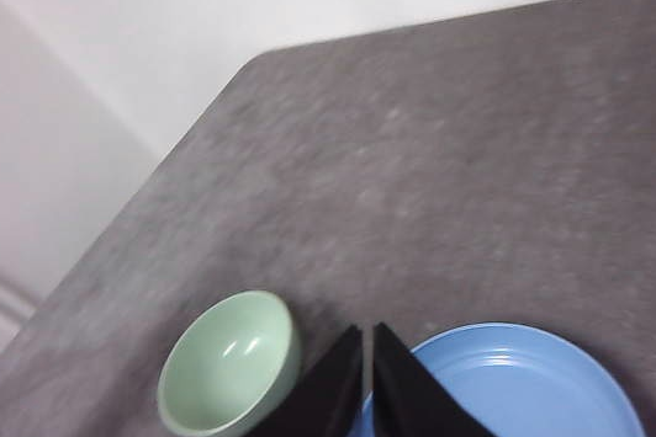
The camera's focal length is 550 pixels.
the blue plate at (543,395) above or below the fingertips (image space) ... below
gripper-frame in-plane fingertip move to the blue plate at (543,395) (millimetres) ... right: 126 / down: 194
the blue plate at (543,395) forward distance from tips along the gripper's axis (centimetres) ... 21.6
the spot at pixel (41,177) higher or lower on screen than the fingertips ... higher
